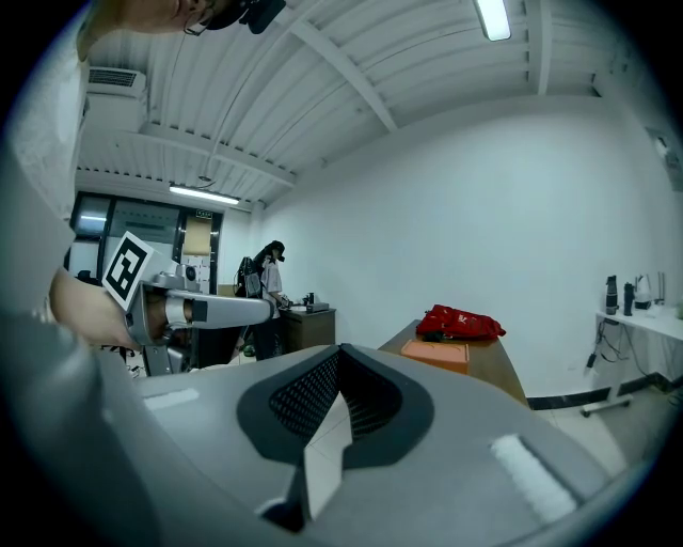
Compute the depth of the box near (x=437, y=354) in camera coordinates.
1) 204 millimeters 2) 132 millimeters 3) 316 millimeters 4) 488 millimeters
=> 4
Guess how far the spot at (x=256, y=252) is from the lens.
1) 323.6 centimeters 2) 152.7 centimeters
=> 1
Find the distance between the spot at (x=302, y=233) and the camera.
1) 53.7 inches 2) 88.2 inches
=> 2
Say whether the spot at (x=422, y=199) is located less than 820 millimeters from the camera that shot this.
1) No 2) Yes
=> 1
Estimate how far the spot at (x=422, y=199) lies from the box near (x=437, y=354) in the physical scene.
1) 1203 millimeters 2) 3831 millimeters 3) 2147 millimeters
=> 1
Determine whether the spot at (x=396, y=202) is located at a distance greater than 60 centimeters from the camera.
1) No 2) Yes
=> 2
